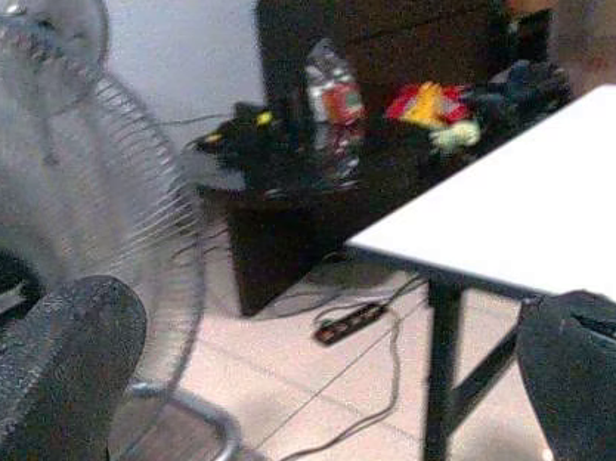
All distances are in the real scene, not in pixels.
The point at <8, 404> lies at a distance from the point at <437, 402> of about 0.550 m.
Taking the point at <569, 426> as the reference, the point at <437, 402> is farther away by 0.485 m.
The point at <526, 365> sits 0.099 m from the camera.
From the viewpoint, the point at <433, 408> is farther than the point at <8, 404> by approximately 0.511 m.
